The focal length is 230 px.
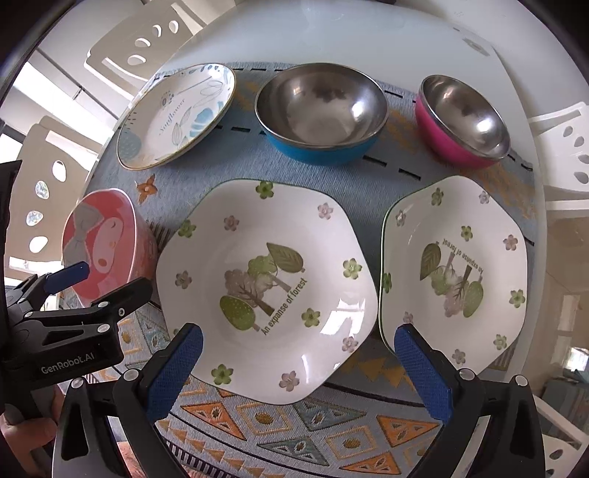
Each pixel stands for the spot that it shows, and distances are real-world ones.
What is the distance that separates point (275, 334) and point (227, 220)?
11.4 cm

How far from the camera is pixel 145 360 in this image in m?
0.215

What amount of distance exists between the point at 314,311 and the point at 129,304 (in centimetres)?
14.9

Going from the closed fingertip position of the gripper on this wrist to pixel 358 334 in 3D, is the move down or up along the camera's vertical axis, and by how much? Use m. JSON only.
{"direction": "down", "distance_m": 0.021}

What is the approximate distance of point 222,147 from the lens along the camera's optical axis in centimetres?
23.5

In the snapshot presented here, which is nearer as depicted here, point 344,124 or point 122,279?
point 344,124

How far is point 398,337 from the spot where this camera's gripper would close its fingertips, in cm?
5.7

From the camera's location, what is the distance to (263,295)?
0.203 metres

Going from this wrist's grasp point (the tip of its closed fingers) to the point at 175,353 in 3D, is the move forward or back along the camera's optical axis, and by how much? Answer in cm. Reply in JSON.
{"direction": "back", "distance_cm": 5.0}

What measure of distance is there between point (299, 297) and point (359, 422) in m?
0.148

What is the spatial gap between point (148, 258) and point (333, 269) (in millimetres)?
183

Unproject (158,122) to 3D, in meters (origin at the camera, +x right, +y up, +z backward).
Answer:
(-0.209, 0.209, -0.249)

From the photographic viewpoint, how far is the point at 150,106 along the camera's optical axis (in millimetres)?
247

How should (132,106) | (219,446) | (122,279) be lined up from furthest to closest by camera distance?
(132,106) > (122,279) > (219,446)

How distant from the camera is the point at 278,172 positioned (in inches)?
8.77

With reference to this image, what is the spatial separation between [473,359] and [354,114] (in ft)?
0.870

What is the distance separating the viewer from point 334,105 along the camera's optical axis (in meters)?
0.187

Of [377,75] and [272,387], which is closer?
[272,387]

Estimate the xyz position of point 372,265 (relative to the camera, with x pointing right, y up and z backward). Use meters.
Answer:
(0.070, -0.005, -0.202)

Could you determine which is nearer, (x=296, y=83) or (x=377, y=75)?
(x=296, y=83)

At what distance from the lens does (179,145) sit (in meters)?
0.236

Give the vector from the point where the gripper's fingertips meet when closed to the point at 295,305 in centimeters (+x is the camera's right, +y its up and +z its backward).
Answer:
(-0.3, -0.3, -7.0)

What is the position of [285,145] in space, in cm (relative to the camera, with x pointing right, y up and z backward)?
(-0.9, 9.3, -16.6)

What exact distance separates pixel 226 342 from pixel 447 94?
14.13 inches

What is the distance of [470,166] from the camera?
169 mm

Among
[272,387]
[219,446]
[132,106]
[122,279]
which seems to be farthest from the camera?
[132,106]

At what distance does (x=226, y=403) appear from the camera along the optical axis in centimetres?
20.0
